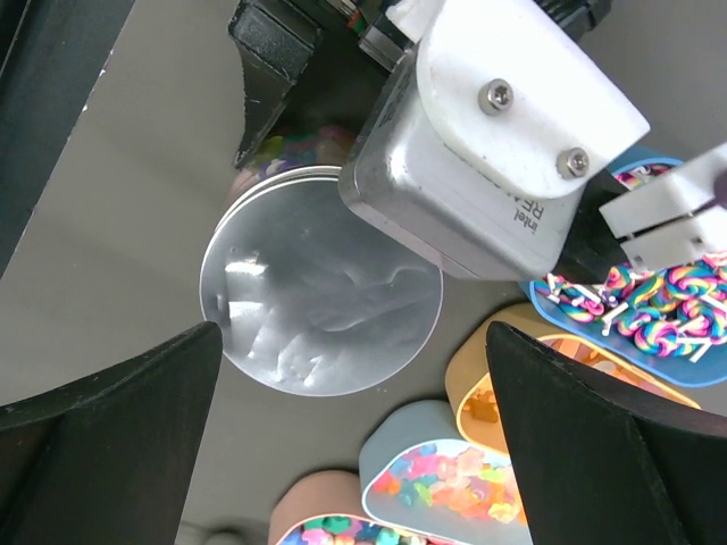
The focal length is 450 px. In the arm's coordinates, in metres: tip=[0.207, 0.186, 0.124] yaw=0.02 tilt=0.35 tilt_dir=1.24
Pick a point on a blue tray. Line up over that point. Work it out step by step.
Blue tray: at (685, 374)
Going straight down, the gripper lands at: (349, 318)
Offset right in the image ≈ 0.232 m
Offset up in the image ≈ -0.111 m
Image right, in the arm's axes = (cos(yaw), sin(yaw)) = (cos(0.02), sin(0.02)) = (1.000, 0.020)
Image up, in the arm's axes = (-sin(yaw), cos(yaw)) = (-0.020, 1.000)
Move = offset right × image right + offset up × image up = 0.232 × (1.000, 0.020) + (-0.111) × (-0.020, 1.000) = (0.234, -0.106) m
Goal = tip + move = (0.207, 0.186) + (0.234, -0.106) = (0.441, 0.080) m
Length of the move = √(0.234² + (-0.106)²) = 0.257 m
Lined up before moving (within 0.02 m)? 0.257 ≥ 0.02, so no
